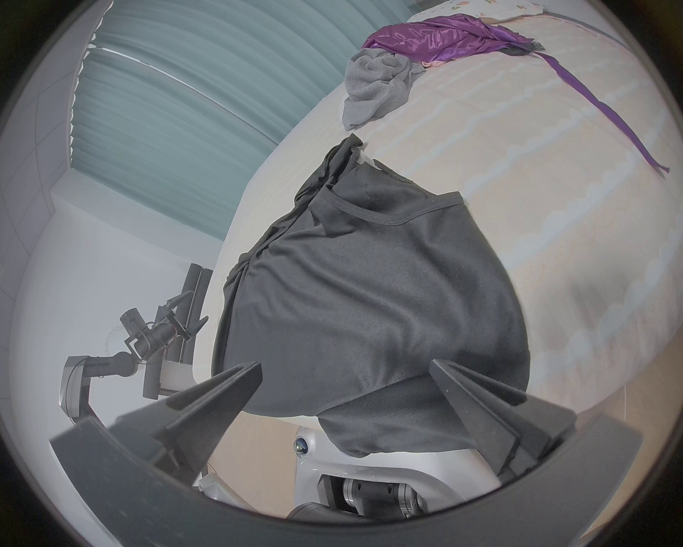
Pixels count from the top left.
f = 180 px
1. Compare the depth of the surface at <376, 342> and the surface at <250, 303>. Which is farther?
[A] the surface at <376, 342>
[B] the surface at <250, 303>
[B] the surface at <250, 303>
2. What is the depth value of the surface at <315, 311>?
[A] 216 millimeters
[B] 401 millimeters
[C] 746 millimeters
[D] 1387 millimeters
[A] 216 millimeters
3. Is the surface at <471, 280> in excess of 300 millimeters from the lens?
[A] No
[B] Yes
[A] No
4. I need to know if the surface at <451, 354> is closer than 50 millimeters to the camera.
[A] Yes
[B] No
[B] No
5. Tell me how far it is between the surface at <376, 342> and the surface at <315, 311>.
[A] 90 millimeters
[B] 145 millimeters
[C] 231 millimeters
[A] 90 millimeters
